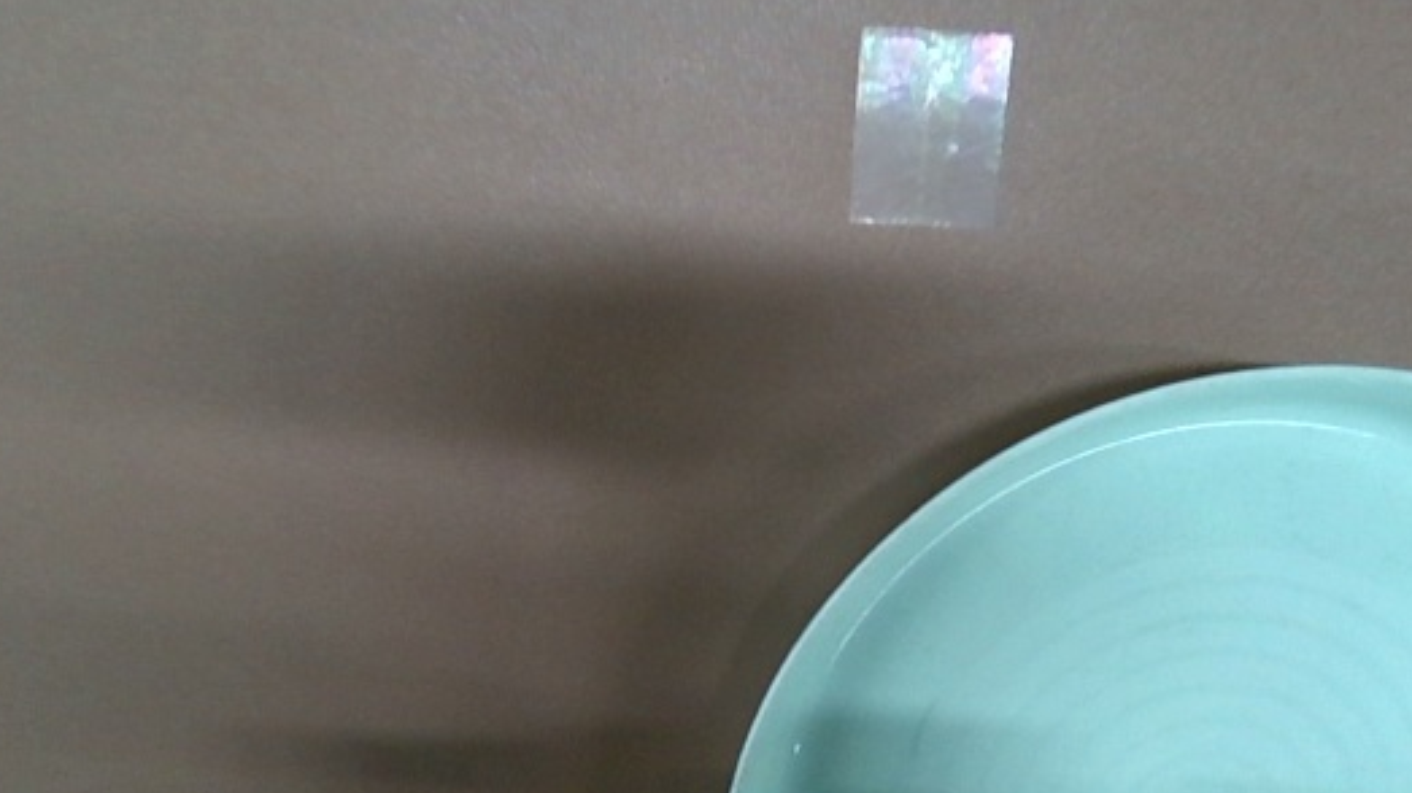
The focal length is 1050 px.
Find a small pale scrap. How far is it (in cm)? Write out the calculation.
Position in the image: (930, 87)
Edge pixels: (925, 224), (936, 30)
Apparent span = sqrt((936 - 925)^2 + (224 - 30)^2) = 194 px
Real span ≈ 3.0 cm
Depth = focal length * real span / apparent span = 1050 * 3.0 / 194 = 16.2 cm
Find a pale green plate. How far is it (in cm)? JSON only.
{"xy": [1200, 672], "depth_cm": 19.2}
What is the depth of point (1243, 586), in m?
0.186
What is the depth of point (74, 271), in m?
0.173
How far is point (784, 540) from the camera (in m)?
0.188
